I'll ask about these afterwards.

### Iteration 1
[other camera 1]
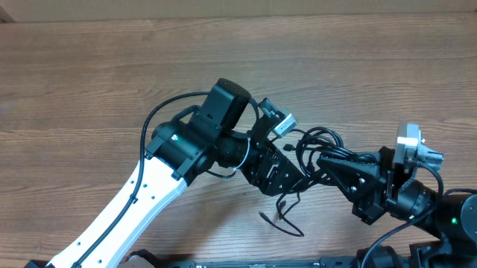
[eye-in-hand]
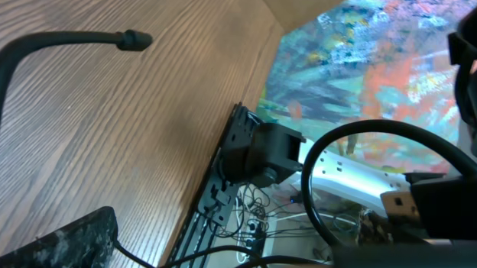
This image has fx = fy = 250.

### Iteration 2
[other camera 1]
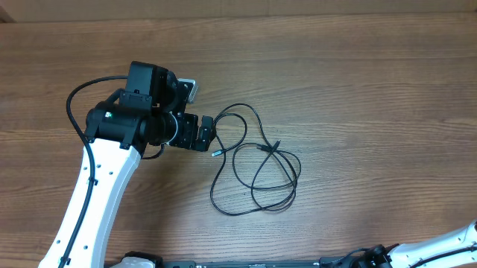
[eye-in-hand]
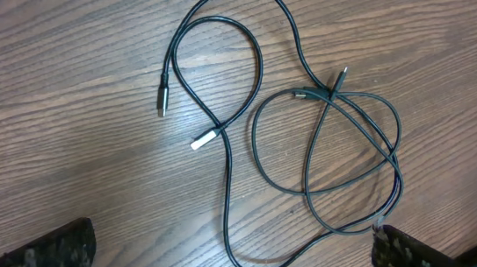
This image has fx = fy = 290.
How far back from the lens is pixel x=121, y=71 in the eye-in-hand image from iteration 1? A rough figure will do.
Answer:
The distance between the camera and pixel x=121, y=71 in the eye-in-hand image from iteration 1 comes out to 38 centimeters.
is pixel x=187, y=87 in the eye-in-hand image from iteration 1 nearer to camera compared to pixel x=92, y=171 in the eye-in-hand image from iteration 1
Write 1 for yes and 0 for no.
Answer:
0
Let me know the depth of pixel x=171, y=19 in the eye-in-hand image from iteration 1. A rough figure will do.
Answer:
As far as I can tell, pixel x=171, y=19 in the eye-in-hand image from iteration 1 is 47 centimeters from the camera.
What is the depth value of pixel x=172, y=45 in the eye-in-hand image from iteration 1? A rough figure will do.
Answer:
The range from the camera to pixel x=172, y=45 in the eye-in-hand image from iteration 1 is 46 centimeters.
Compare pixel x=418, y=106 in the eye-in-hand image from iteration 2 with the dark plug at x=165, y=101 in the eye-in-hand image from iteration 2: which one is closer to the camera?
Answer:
Between the dark plug at x=165, y=101 in the eye-in-hand image from iteration 2 and pixel x=418, y=106 in the eye-in-hand image from iteration 2, the nearer to the camera turns out to be the dark plug at x=165, y=101 in the eye-in-hand image from iteration 2.
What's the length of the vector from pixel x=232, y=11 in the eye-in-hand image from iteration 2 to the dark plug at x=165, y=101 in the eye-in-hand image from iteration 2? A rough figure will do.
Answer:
The Euclidean distance from pixel x=232, y=11 in the eye-in-hand image from iteration 2 to the dark plug at x=165, y=101 in the eye-in-hand image from iteration 2 measures 12 centimeters.
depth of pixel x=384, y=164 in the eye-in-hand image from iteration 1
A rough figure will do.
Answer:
Relative to the camera, pixel x=384, y=164 in the eye-in-hand image from iteration 1 sits at a depth of 121 centimeters.
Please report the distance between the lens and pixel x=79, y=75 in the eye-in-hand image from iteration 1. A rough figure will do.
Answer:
Measured from the camera, pixel x=79, y=75 in the eye-in-hand image from iteration 1 is 34 centimeters away.
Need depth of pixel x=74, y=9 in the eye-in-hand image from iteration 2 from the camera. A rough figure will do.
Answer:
The distance between the camera and pixel x=74, y=9 in the eye-in-hand image from iteration 2 comes out to 27 centimeters.
